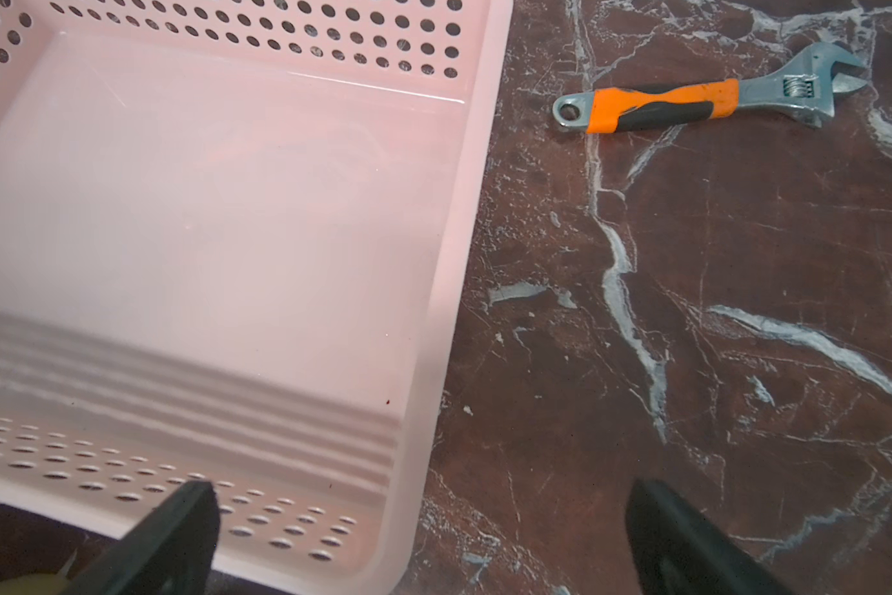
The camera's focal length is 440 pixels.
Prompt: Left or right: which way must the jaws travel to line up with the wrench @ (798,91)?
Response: Right.

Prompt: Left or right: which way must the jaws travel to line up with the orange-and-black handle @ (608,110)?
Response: Right.

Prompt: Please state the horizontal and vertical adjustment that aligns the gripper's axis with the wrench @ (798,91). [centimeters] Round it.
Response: Right 24 cm / up 5 cm.

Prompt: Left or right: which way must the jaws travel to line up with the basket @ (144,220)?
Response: Left.

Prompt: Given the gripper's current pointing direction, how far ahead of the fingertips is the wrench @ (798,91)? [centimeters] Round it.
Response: 23 cm.

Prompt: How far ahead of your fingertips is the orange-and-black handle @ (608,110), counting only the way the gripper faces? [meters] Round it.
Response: 0.22 m.

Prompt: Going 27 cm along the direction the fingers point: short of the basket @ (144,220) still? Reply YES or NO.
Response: NO.

